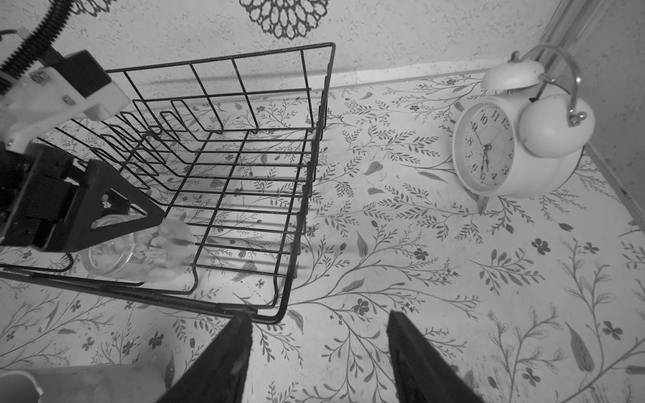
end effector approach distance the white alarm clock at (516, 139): 5.6 in
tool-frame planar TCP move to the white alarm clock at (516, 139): 7.1 in right, 1.5 in up
